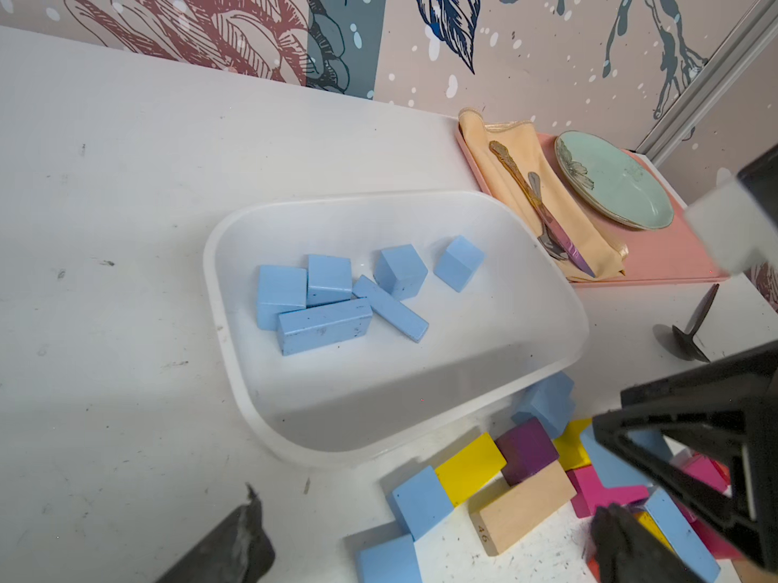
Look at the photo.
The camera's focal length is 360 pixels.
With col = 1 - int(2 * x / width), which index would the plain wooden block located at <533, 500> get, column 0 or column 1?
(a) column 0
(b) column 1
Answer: a
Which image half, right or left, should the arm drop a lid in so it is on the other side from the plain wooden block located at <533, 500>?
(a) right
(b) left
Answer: b
